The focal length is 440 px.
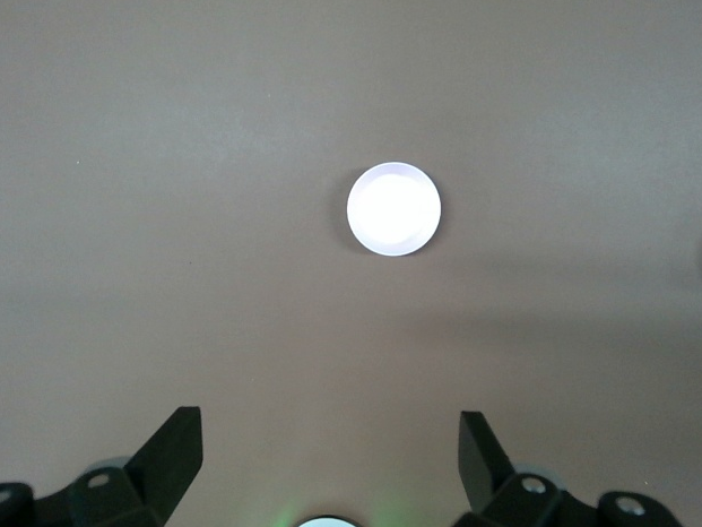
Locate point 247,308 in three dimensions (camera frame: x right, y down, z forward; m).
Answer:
(-0.150, 0.065, 0.634)

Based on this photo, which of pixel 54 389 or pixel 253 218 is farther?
pixel 54 389

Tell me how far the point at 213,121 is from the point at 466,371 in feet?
1.635

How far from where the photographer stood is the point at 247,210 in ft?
2.016

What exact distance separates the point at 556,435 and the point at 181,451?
0.643 metres

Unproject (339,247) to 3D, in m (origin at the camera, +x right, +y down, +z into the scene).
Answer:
(-0.016, -0.023, 0.615)

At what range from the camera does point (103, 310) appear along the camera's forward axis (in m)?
0.646

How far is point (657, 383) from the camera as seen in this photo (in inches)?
24.22

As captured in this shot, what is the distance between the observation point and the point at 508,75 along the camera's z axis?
22.47 inches

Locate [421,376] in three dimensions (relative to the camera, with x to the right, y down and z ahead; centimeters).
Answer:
(10.2, 16.4, 63.3)

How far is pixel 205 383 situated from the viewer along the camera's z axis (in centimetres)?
65.4

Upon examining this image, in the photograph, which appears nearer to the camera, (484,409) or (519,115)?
(519,115)

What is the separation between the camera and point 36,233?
2.082 ft

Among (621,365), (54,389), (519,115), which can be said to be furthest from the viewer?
(54,389)

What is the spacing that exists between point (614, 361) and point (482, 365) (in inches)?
7.42

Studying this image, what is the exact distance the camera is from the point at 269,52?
22.94 inches

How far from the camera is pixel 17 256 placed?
2.103 ft

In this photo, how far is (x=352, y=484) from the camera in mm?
663

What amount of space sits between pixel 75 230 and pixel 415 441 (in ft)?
1.916

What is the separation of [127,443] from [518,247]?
65.7 centimetres

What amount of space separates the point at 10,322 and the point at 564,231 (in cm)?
81.5

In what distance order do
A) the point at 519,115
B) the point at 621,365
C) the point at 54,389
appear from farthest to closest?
the point at 54,389 > the point at 621,365 > the point at 519,115
